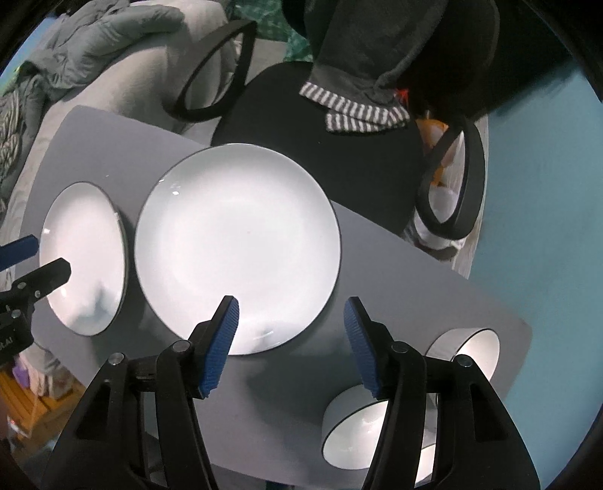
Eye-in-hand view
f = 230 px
As for pixel column 101, row 181 and pixel column 187, row 327, the farther away is pixel column 101, row 181.
As for pixel column 375, row 421 and pixel column 153, row 72, the farther away is pixel column 153, row 72.
As for pixel column 133, row 193 and pixel column 293, row 62, the farther away is pixel column 293, row 62.
The z-distance from the camera to pixel column 208, row 365 is seven centimetres.
The 3D distance between pixel column 153, row 72 and pixel column 187, row 327 comes to seventy-nine centimetres.
